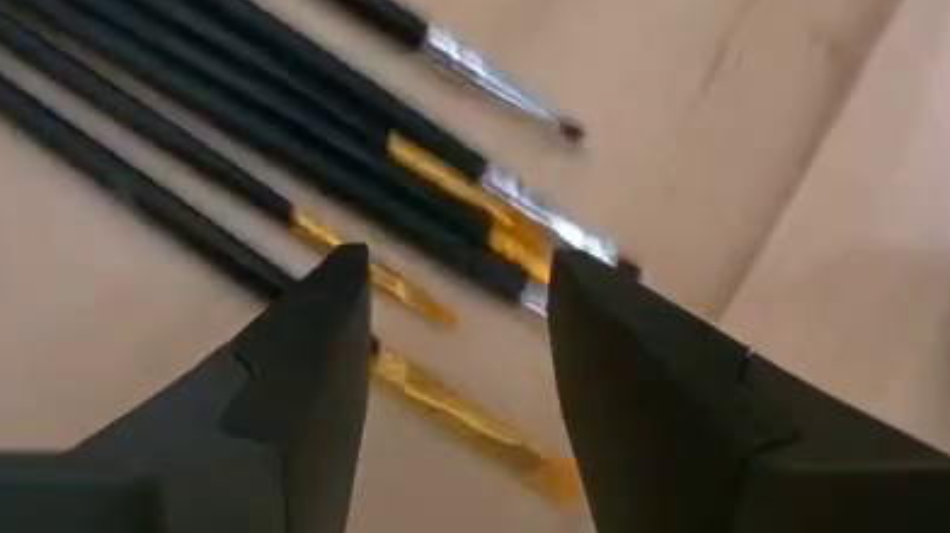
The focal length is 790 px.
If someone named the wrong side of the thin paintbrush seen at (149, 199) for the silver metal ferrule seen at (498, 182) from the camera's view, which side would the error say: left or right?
left

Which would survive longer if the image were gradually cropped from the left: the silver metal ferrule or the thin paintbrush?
the silver metal ferrule

